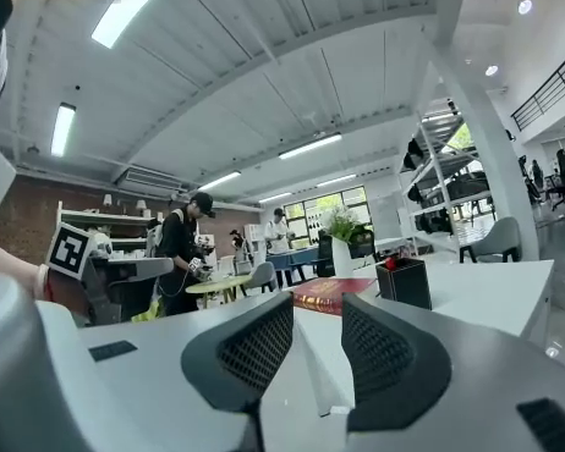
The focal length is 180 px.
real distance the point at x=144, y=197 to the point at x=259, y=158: 291.2 cm
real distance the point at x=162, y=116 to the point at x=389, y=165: 477.8 cm
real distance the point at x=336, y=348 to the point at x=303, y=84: 263.9 cm
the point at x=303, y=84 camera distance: 197.1 cm
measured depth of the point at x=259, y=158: 367.4 cm
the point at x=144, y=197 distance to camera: 398.0 cm
